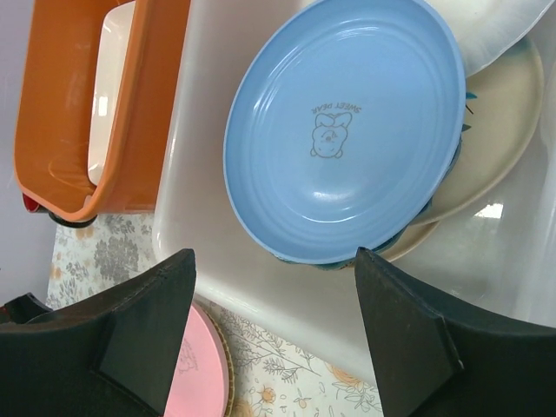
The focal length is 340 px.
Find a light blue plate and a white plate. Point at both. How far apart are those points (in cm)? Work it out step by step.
Light blue plate: at (346, 119), depth ≈ 25.1 cm
White plate: at (502, 115), depth ≈ 24.1 cm
Offset across the image ≈ 11.0 cm
Depth offset = 25.1 - 24.1 = 1.0 cm
Straight-line distance = √(offset across the image² + depth offset²) = √(11.0² + 1.0²) = 11.0 cm
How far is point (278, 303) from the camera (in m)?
0.251
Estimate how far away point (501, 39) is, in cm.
21.0
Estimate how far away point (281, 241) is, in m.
0.265
